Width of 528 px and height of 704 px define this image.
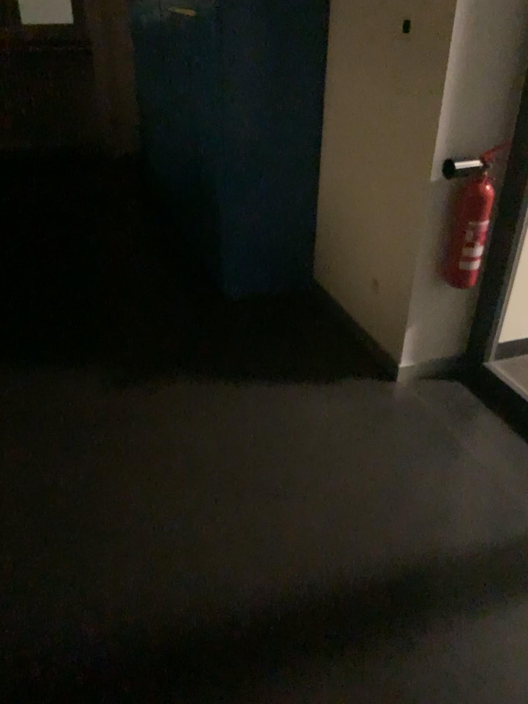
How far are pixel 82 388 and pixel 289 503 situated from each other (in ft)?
3.43

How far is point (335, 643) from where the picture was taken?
1.50 metres

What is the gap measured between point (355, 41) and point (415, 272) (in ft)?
3.17

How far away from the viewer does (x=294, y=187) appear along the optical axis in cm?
295

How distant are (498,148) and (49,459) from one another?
194cm

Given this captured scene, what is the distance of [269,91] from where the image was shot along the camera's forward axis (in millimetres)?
2668

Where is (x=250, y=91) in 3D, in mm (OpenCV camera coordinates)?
(-56, -1128, 2627)

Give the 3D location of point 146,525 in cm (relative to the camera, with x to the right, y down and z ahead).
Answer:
(-36, 56, 182)

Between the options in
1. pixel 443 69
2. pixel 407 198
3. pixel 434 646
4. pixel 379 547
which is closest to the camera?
pixel 434 646

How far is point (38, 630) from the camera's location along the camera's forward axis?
152 centimetres

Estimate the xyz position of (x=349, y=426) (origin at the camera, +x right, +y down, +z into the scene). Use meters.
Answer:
(0.33, 0.31, 2.24)

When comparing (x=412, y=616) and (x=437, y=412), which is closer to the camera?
(x=412, y=616)

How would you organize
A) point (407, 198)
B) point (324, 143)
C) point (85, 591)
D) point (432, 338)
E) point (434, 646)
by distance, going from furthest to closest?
point (324, 143) > point (432, 338) > point (407, 198) > point (85, 591) > point (434, 646)

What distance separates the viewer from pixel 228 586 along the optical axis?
164 cm

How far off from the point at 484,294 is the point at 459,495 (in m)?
0.86

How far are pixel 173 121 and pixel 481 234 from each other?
1.95 meters

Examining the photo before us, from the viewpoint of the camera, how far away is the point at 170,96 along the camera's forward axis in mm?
3344

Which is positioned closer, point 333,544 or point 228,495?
point 333,544

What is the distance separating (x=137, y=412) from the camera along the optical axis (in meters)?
2.31

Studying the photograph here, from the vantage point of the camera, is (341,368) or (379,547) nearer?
(379,547)

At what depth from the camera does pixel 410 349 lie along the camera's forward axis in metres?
2.49

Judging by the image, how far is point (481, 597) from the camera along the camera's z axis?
1.62 m

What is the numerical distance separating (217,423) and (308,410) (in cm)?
36
